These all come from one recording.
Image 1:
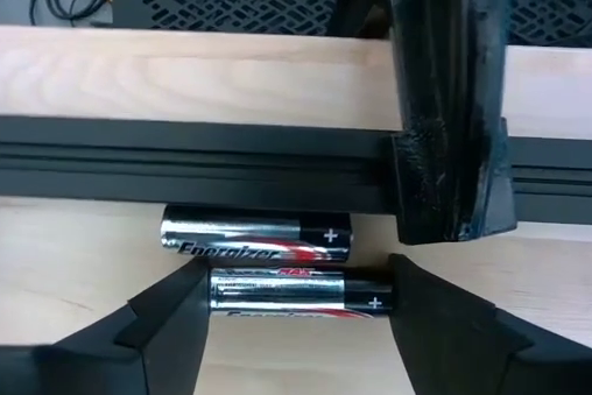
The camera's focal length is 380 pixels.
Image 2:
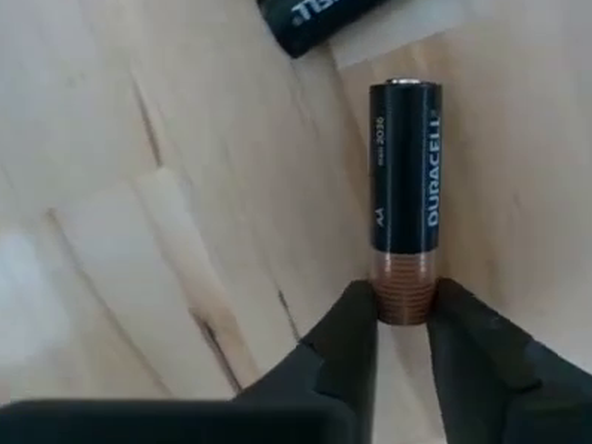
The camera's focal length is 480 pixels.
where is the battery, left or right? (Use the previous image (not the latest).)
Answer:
left
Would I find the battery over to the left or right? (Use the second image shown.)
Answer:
right
